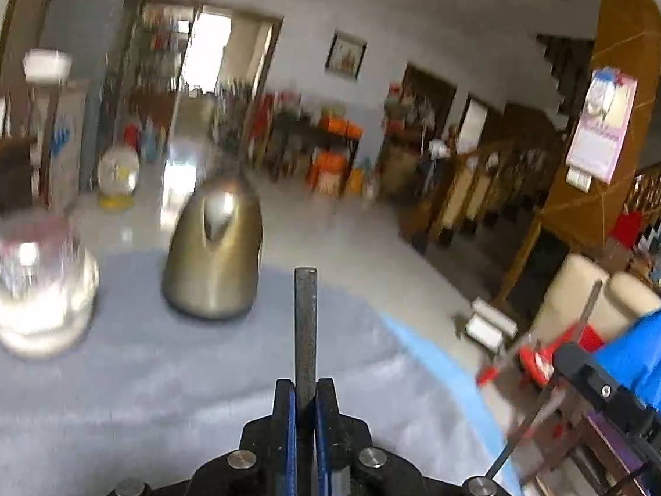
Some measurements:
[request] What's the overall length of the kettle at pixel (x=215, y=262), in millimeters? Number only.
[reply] 218
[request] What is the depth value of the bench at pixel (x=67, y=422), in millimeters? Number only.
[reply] 301
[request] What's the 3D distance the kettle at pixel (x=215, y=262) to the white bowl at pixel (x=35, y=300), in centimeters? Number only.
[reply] 27.0
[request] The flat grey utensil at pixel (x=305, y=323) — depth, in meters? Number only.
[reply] 0.117
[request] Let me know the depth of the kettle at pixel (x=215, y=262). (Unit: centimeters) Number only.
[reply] 52.5
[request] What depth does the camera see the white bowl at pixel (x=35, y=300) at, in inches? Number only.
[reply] 13.8
